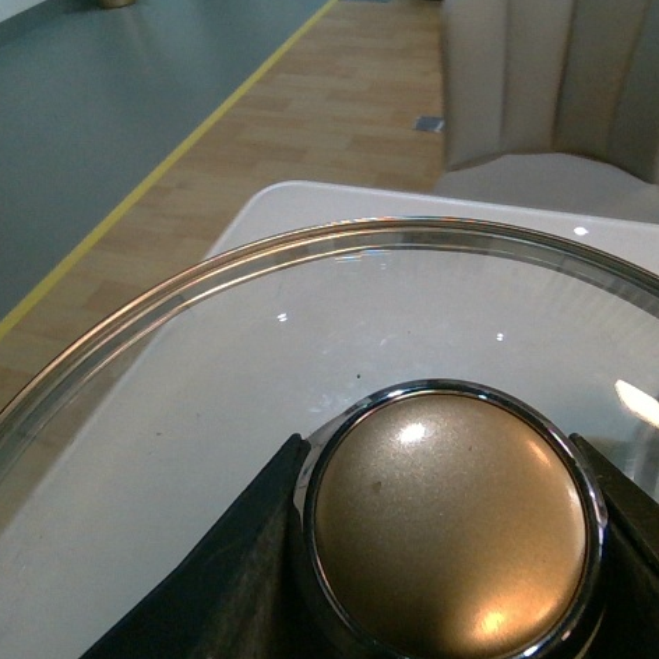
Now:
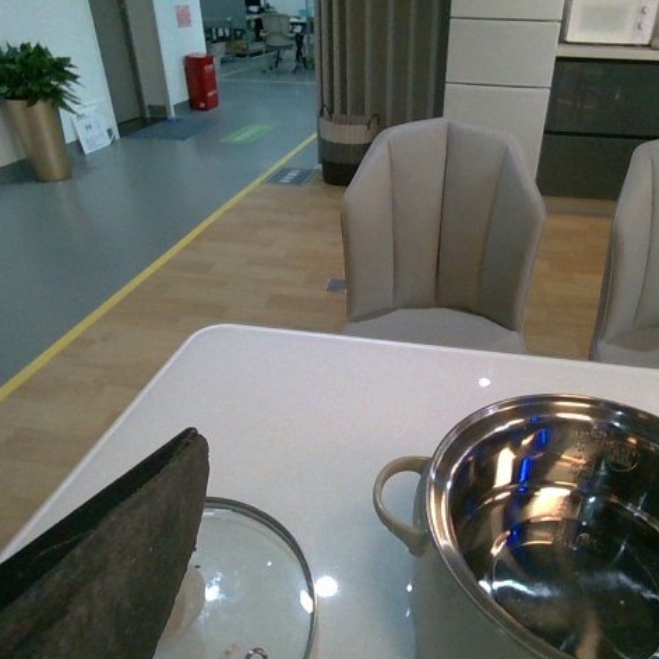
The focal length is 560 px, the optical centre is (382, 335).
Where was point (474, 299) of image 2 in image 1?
[602, 142]
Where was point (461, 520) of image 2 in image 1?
out of view
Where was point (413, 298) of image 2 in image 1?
[525, 141]
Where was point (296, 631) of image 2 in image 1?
hidden
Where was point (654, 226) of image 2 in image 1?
out of view
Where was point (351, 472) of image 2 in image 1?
hidden
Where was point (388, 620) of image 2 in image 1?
hidden
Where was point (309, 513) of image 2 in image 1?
hidden
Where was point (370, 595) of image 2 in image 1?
hidden
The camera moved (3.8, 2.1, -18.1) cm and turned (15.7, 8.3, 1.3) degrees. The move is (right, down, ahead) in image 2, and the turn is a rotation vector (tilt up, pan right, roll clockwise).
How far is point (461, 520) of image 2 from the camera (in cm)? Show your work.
In image 1: out of view, so can't triangulate
Depth by eye ≈ 42.2 cm
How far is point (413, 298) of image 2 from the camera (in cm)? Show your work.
In image 1: (525, 141)
Lens distortion: small
Corrected for the turn = (525, 141) rotated by (-15.7, -8.3, -1.3) degrees = (433, 302)
Parallax in x = 433 − 413 = 20 px
Pixels from centre = 433 − 382 = 51 px
Depth = (focal length × move right − pixels from centre × move ahead) ÷ parallax = (560 × 3.8 − 51 × (-18.1)) ÷ 20 = (2128 − (-923.1)) ÷ 20 = 3051.1 ÷ 20 = 152.6 cm
